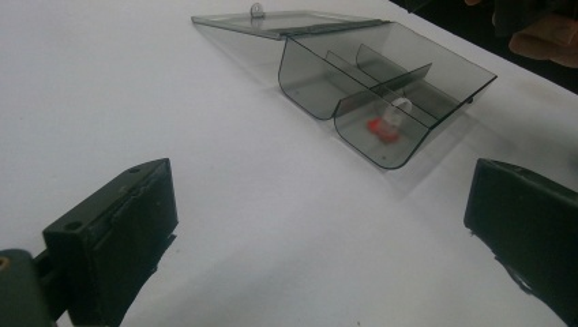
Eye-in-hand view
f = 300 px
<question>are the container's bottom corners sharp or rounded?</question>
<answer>rounded</answer>
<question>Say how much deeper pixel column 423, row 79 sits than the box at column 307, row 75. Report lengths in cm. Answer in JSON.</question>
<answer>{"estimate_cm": 10.7}</answer>
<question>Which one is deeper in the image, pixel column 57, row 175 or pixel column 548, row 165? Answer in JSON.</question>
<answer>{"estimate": "pixel column 548, row 165"}</answer>
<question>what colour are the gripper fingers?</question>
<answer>black or very dark grey</answer>
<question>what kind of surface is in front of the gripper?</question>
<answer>plain white flat surface</answer>
